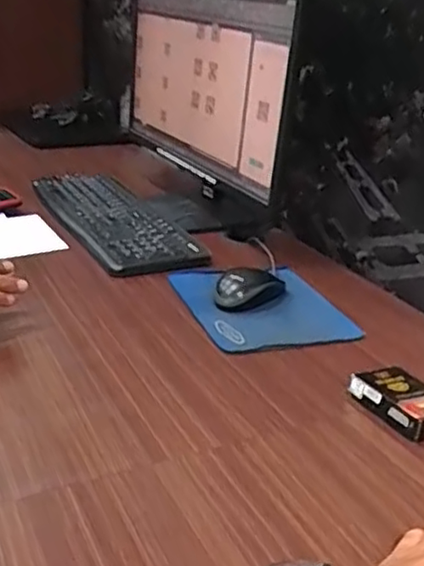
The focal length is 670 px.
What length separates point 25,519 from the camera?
48.1 centimetres

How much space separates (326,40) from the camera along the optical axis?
3.366 ft

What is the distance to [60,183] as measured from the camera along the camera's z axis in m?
1.22

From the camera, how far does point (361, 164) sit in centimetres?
98.6

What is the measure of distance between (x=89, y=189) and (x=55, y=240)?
0.16 meters

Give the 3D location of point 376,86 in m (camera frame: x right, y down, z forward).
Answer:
(0.219, -0.261, 0.926)

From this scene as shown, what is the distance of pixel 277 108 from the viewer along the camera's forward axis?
0.91m

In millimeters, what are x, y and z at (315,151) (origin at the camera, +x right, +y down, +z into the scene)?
(161, -203, 1071)

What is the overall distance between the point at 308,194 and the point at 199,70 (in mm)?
260

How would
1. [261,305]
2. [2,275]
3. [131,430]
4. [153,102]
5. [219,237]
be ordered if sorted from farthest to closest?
[153,102] → [219,237] → [261,305] → [2,275] → [131,430]

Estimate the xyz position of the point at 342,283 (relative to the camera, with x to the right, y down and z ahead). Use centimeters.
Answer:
(17.7, 0.2, 92.5)

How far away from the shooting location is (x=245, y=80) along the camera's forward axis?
96.6 centimetres

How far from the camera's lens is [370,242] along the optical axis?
97.0cm

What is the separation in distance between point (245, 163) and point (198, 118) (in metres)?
0.17

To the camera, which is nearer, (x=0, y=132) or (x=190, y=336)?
(x=190, y=336)

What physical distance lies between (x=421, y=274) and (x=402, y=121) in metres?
0.20

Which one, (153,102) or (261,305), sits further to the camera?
(153,102)

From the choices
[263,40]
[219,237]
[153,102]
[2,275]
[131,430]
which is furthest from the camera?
[153,102]

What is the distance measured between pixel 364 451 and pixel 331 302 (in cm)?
29.6

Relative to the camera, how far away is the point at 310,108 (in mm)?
1070

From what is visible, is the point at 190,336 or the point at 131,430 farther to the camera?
the point at 190,336

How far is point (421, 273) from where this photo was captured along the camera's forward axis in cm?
89.2

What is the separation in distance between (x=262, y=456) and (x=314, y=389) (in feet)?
0.38
